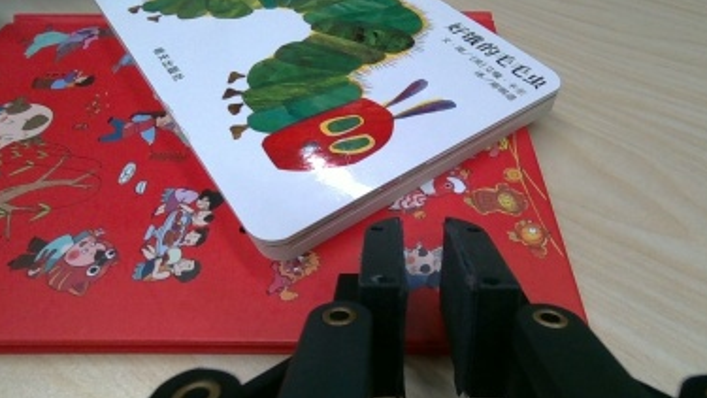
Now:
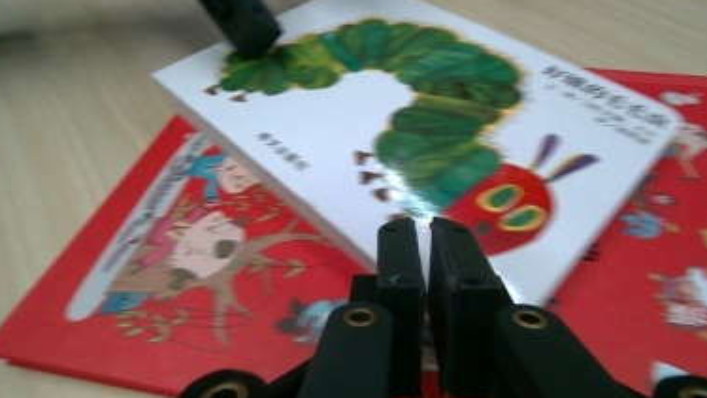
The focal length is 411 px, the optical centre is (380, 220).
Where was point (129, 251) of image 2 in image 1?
out of view
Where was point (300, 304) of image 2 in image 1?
[42, 242]
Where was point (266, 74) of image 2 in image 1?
moved
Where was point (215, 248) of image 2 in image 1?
out of view
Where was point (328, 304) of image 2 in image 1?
[70, 237]
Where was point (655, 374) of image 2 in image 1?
hidden
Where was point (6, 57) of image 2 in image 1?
out of view
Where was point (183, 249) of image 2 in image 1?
out of view
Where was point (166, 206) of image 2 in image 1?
out of view
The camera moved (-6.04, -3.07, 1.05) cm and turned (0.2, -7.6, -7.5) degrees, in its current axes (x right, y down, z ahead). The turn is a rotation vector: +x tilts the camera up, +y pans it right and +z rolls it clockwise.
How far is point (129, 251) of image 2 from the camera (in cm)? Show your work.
In image 1: out of view, so can't triangulate
Depth by eye ≈ 13.8 cm
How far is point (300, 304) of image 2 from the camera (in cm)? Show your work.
In image 1: (42, 242)
Lens distortion: small
Corrected for the turn = (42, 242) rotated by (-0.2, 7.6, 7.5) degrees = (125, 204)
Shift in x = 125 - 300 = -175 px
Pixels from centre = 125 - 380 = -255 px
Depth = (focal length * move right - pixels from centre * move ahead) / shift = (411 * (-6.04) - (-255) * 1.05) / (-175) = (-2482.44 - (-267.75)) / (-175) = -2214.69 / (-175) = 12.7 cm
